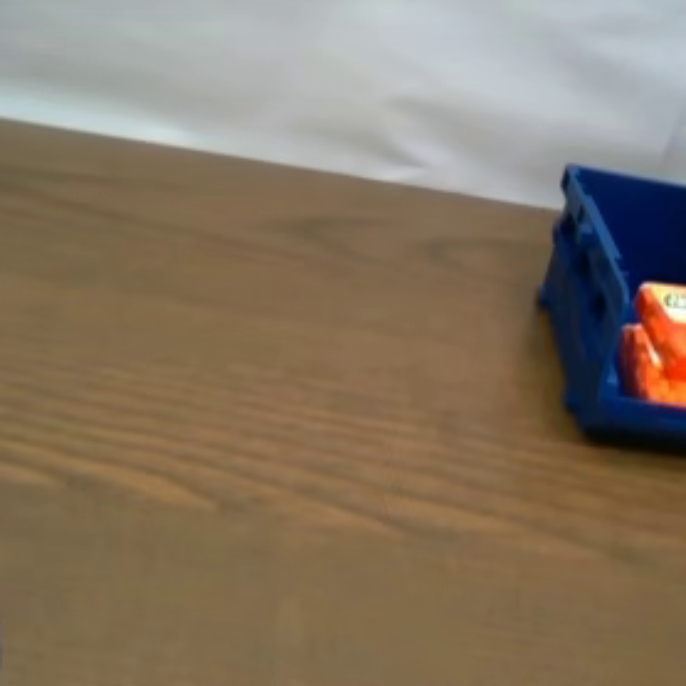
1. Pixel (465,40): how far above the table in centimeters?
It's 11.3 centimetres up.
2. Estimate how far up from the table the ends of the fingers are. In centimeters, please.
The drop is 15.7 centimetres.
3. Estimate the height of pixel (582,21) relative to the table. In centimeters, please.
It's 13.9 centimetres up.
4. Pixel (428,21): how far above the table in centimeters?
It's 12.0 centimetres up.
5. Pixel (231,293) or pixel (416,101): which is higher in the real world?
Pixel (416,101) is higher.
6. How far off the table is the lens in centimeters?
The camera is at 23.9 centimetres.
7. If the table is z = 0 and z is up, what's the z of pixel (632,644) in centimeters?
Its height is 0.0 centimetres.
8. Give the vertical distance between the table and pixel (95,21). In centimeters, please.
It's 8.1 centimetres up.
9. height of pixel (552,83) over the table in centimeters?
It's 9.5 centimetres up.
